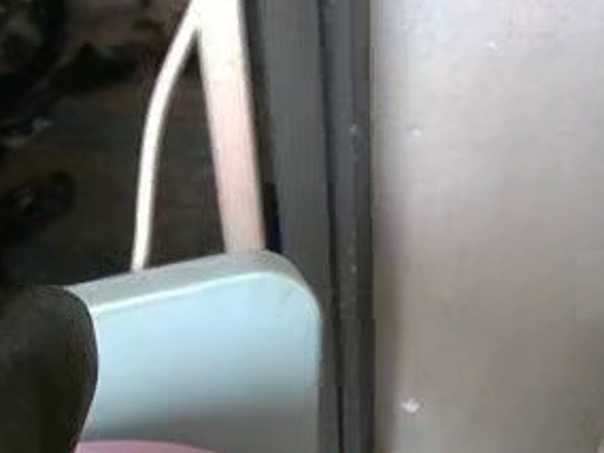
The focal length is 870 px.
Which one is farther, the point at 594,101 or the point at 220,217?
the point at 220,217

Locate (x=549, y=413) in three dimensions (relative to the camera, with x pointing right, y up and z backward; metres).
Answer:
(0.254, -0.192, -0.874)

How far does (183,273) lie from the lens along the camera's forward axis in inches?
16.75

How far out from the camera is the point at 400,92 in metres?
0.754

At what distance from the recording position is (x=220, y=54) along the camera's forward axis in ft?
2.721

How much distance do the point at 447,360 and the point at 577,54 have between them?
0.342 m

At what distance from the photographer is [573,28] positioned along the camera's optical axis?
0.679 metres

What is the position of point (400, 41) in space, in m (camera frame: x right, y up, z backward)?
(0.083, 0.153, -0.731)

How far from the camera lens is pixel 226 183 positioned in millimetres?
913

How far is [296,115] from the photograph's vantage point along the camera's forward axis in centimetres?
73.5

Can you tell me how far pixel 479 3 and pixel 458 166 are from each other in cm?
14.7

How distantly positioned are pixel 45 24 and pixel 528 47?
51.9 cm

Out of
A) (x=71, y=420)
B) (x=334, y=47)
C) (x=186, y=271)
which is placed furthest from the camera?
(x=334, y=47)

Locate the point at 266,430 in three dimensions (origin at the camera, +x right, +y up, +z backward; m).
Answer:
(-0.019, -0.113, -0.473)

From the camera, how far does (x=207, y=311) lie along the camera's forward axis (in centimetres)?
42.4

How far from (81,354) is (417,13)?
65.3 cm

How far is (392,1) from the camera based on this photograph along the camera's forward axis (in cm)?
71.5

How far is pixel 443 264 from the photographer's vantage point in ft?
2.722

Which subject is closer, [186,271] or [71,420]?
[71,420]

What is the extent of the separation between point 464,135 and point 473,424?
0.332m

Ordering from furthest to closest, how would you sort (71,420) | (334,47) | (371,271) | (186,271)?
(371,271), (334,47), (186,271), (71,420)

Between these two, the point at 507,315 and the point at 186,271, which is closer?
the point at 186,271

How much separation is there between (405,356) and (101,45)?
1.507ft
